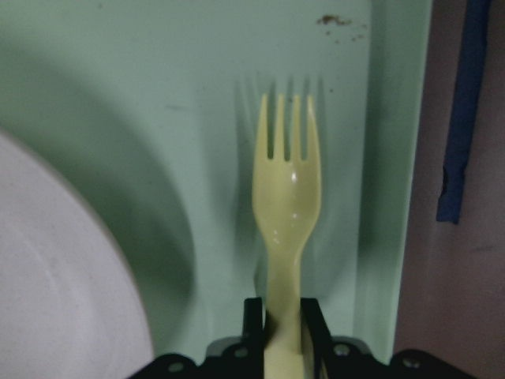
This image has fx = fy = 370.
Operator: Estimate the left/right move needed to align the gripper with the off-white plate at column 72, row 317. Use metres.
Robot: 0.090 m to the left.
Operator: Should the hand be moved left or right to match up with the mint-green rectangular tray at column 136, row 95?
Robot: Left.
